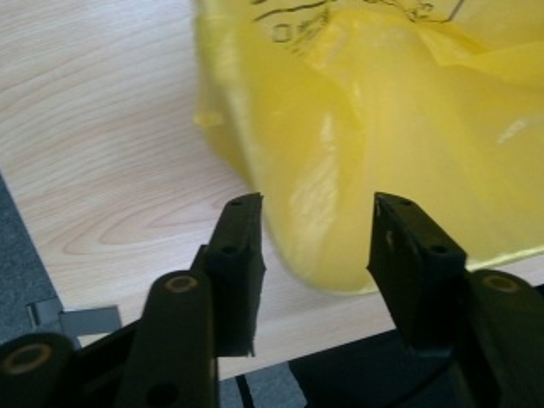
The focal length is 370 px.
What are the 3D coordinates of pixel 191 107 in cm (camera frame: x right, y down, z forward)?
(-5.6, -6.7, 26.0)

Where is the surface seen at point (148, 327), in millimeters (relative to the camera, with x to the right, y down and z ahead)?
(-20, 20, 60)

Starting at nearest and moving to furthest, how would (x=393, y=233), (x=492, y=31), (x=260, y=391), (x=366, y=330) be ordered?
(x=393, y=233) → (x=492, y=31) → (x=366, y=330) → (x=260, y=391)

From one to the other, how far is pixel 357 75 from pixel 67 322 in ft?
0.94

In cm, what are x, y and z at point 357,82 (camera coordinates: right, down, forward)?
(5.7, -8.1, 24.5)

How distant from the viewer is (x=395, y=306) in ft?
0.29

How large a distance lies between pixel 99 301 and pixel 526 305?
295mm

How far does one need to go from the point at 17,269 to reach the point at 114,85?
91.4 centimetres

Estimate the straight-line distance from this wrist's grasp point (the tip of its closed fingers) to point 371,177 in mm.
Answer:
154

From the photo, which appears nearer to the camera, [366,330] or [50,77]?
[50,77]

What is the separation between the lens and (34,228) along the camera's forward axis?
27.7 centimetres

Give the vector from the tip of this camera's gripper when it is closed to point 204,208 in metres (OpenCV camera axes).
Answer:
(-0.062, -0.005, 0.161)

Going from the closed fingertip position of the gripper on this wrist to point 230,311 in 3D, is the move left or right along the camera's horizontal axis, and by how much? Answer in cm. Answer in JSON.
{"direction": "left", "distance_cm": 2.1}

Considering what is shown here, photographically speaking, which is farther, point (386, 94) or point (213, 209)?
point (213, 209)

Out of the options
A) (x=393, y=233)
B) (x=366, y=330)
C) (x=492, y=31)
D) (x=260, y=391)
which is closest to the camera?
(x=393, y=233)

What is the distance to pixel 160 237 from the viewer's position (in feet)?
0.91

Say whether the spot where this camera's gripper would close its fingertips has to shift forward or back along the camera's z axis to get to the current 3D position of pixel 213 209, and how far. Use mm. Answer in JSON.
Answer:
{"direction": "forward", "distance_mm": 162}

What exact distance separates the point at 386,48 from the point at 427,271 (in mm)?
211

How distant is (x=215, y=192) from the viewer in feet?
0.89

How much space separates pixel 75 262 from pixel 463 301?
0.931 ft

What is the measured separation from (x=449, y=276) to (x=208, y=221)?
22.0cm

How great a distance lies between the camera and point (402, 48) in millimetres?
244

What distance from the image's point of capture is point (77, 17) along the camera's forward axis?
0.25m

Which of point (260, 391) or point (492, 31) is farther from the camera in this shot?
point (260, 391)

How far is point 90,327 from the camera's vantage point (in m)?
0.29

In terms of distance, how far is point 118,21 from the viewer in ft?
0.81

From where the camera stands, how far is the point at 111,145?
264 mm
